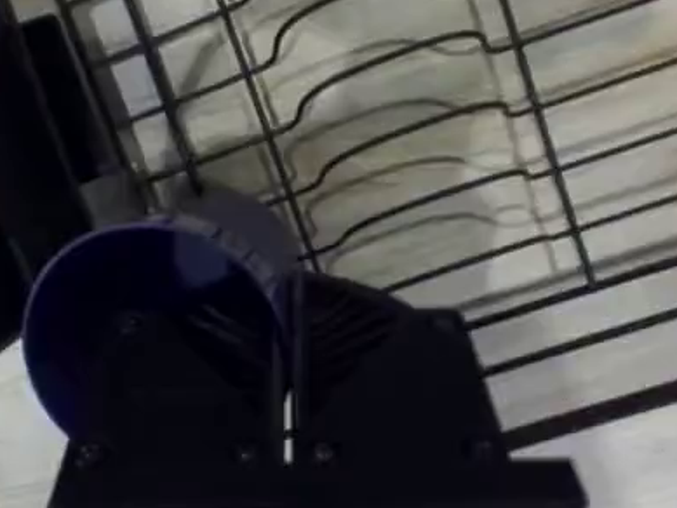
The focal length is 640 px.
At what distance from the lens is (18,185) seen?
0.682ft

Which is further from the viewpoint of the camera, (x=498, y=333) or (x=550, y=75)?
(x=498, y=333)

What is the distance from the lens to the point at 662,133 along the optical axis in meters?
0.293

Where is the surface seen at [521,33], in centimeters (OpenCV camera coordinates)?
(8.0, -9.7, 28.6)

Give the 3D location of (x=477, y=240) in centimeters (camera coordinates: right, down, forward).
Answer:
(6.3, -0.6, 30.0)

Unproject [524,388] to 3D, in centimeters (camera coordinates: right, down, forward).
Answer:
(8.8, 6.4, 31.5)

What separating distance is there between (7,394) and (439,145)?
0.241m

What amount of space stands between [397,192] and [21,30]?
17.4 cm

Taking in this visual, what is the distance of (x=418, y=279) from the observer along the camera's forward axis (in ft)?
0.988

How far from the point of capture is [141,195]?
0.288m

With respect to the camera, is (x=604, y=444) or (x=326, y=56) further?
(x=604, y=444)

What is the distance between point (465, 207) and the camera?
0.298 metres

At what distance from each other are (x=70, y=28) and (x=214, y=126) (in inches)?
2.93

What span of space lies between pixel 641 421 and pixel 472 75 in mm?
183

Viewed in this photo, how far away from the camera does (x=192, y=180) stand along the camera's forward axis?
0.941 ft

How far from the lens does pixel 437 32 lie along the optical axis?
283 millimetres

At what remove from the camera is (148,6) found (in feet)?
0.902

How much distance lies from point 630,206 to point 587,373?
3.17 inches

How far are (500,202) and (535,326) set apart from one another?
0.061 meters

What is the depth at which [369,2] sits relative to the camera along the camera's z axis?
279mm

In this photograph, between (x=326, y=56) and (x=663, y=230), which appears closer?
(x=326, y=56)
